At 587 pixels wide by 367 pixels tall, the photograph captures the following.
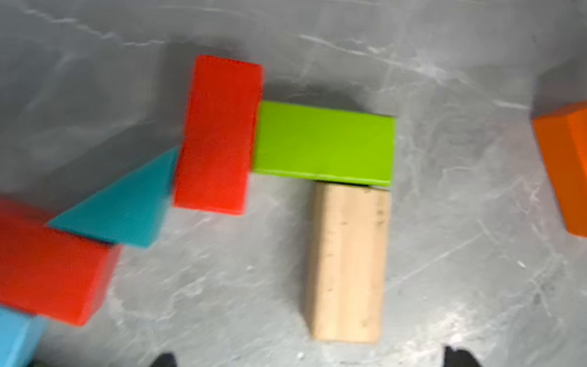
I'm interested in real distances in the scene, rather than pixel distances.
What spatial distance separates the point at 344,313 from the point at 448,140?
0.315ft

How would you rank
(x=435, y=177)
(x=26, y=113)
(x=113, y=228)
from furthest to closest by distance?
1. (x=435, y=177)
2. (x=26, y=113)
3. (x=113, y=228)

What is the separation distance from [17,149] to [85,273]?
66mm

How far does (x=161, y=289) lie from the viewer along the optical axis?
9.08 inches

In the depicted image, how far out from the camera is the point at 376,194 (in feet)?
0.691

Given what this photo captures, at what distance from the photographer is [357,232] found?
0.210m

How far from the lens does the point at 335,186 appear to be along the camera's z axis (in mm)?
208

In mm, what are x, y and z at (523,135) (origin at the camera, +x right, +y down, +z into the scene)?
(121, -24, 247)

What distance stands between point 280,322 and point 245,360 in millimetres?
21

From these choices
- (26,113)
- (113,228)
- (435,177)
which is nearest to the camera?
(113,228)

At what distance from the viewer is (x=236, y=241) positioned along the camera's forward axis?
0.766ft

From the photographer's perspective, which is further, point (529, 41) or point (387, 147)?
point (529, 41)

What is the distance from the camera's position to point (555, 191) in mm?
249

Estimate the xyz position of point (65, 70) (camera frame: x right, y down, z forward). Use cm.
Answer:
(-10.2, -4.9, 22.2)

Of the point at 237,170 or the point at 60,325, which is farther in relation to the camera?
the point at 60,325

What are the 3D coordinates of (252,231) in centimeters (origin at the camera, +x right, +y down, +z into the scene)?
(-1.8, 1.9, 23.4)

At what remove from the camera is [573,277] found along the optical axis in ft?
0.830

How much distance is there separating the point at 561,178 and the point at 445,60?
0.080 meters

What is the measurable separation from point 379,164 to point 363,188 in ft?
0.038

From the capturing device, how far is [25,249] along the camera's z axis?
195 mm

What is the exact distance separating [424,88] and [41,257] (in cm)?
18.0

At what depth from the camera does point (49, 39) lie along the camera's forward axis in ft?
0.726

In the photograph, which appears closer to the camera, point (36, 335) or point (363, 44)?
point (36, 335)
